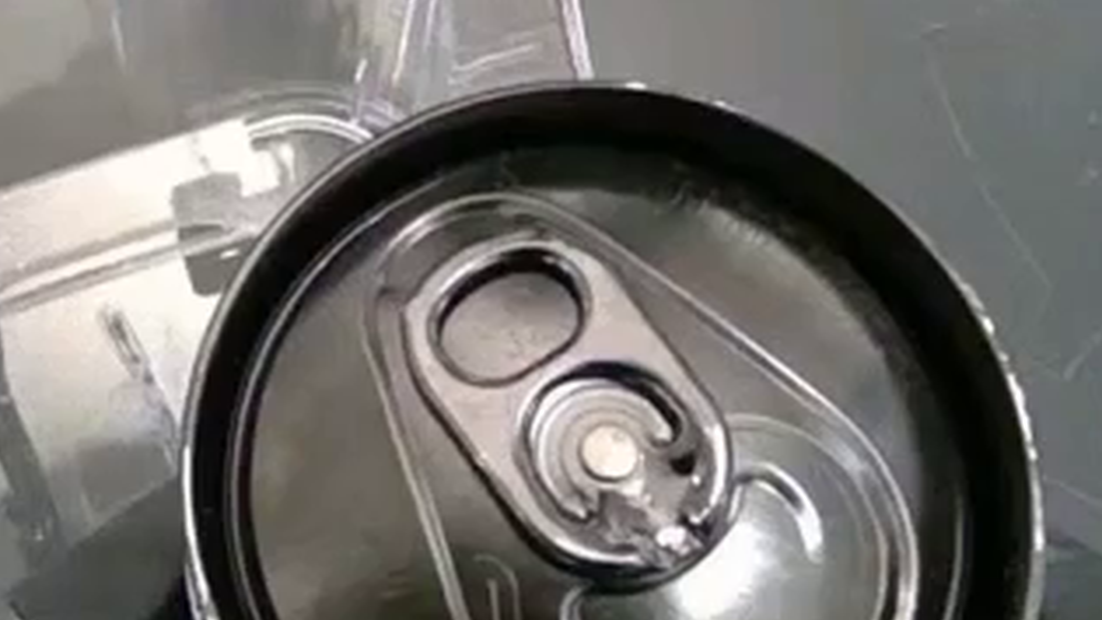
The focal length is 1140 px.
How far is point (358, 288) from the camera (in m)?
0.083
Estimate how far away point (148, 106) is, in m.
0.242
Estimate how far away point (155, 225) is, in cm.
24.6
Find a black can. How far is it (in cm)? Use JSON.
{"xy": [617, 502], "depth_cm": 7.4}
